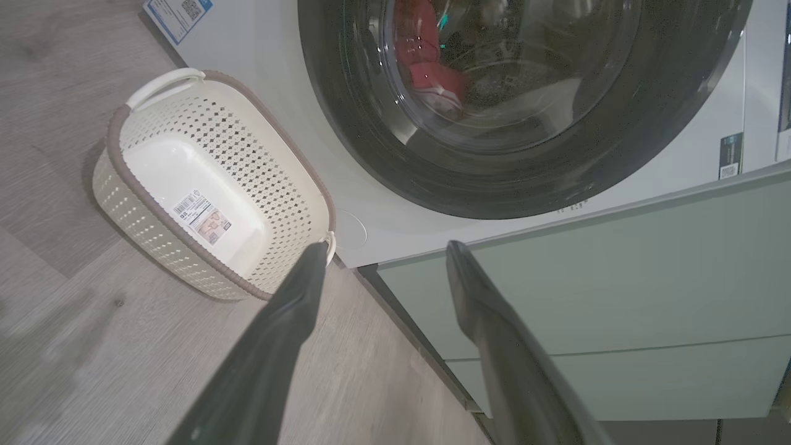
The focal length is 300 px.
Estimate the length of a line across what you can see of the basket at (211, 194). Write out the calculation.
Actual size: about 26.5 cm
Opposite edges: (145, 250), (285, 133)
Apparent size = sqrt((285 - 145)^2 + (250 - 133)^2) = 182 px
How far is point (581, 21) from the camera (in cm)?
37.3
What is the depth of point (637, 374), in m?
0.779
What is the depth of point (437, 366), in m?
1.112
